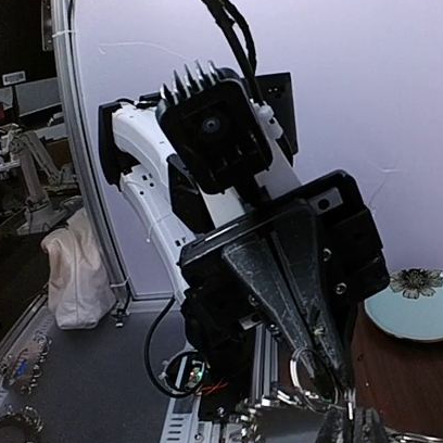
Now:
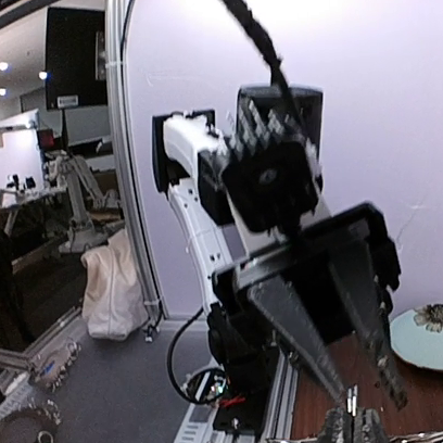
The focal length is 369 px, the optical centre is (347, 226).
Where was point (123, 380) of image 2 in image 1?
[99, 373]
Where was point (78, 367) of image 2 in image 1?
[51, 363]
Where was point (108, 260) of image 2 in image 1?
[69, 244]
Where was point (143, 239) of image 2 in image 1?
[104, 217]
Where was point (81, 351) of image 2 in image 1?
[52, 344]
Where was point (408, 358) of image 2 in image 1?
[388, 328]
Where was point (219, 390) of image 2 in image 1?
[199, 375]
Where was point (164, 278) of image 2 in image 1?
[129, 258]
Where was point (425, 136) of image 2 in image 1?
[398, 97]
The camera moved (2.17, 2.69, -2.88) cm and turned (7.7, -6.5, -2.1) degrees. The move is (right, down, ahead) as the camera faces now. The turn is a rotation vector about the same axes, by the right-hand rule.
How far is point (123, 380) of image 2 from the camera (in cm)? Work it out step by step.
In image 1: (99, 373)
Lens distortion: too large to triangulate
Depth ≈ 50.4 cm
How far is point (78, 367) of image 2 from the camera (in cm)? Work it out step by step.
In image 1: (51, 363)
Lens distortion: too large to triangulate
Depth ≈ 52.0 cm
